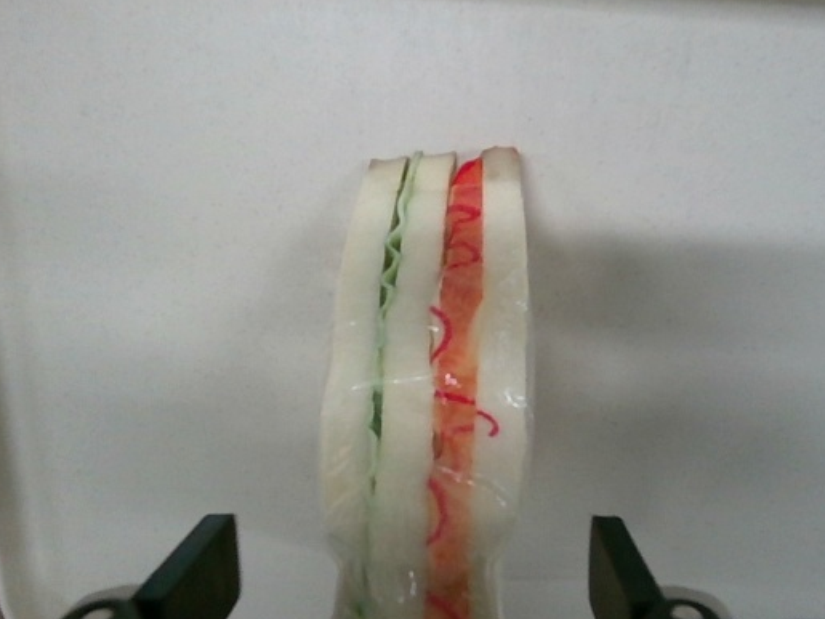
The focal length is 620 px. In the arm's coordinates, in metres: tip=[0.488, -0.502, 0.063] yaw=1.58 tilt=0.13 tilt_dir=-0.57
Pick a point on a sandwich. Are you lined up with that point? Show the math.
Sandwich: pixel (431, 448)
Going straight down, the gripper lands at: (419, 526)
Error right in the image ≈ 0.006 m
Error up in the image ≈ 0.035 m
Image right, in the arm's axes = (cos(yaw), sin(yaw)) = (cos(1.58), sin(1.58)) = (-0.009, 1.000)
Image up, in the arm's axes = (-sin(yaw), cos(yaw)) = (-1.000, -0.009)
Move = error right × image right + error up × image up = 0.006 × (-0.009, 1.000) + 0.035 × (-1.000, -0.009) = (-0.035, 0.006) m
New position = tip + move = (0.488, -0.502) + (-0.035, 0.006) = (0.453, -0.496) m
Length of the move = √((-0.035)² + 0.006²) = 0.036 m
Lined up (within 0.02 m)? 0.036 ≥ 0.02, so no
